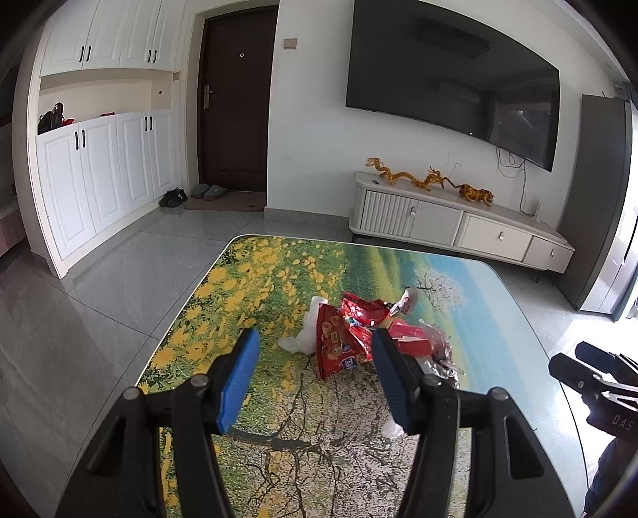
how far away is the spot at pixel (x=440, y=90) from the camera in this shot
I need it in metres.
Depth: 1.018m.

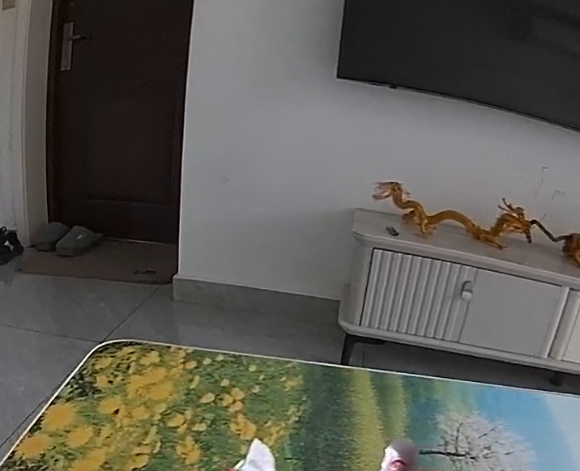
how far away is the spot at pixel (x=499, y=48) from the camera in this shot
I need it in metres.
Depth: 1.349m.

